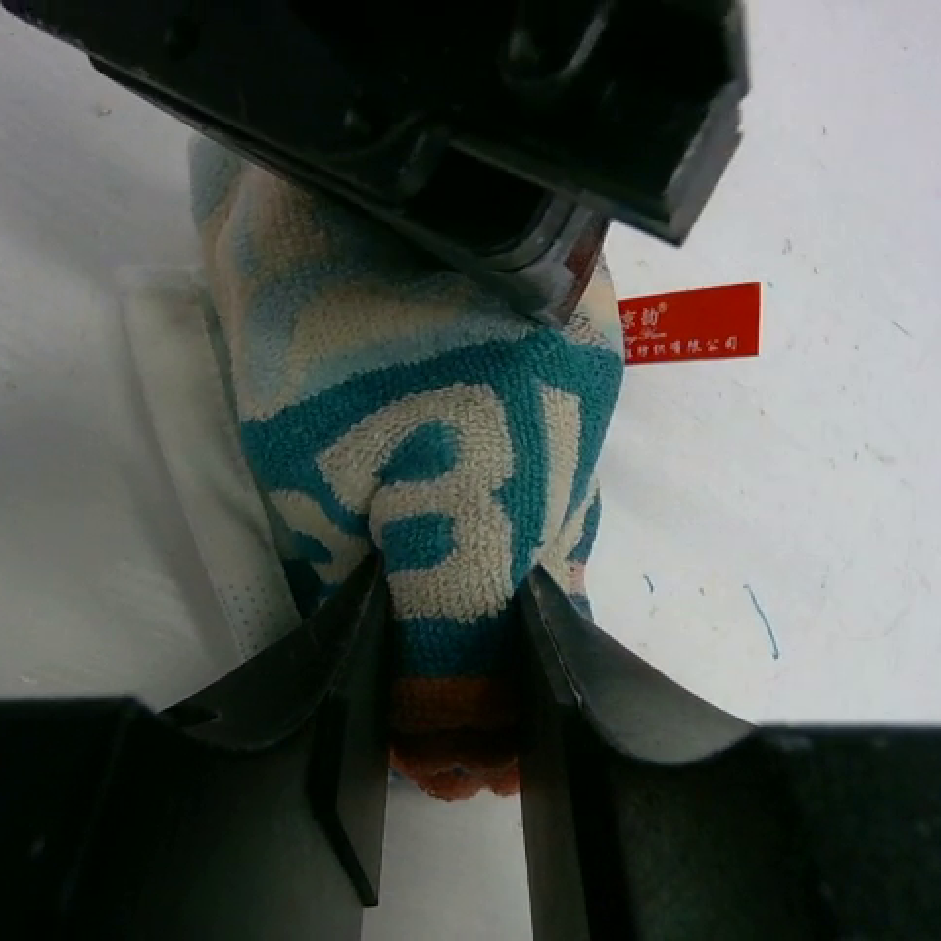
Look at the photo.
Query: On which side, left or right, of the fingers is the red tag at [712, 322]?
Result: right
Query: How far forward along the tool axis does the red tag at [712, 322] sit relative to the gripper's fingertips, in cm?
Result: around 4.5 cm
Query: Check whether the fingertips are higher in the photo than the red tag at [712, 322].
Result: nope
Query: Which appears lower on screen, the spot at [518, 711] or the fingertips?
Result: the spot at [518, 711]
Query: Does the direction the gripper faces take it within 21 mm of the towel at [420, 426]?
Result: nope
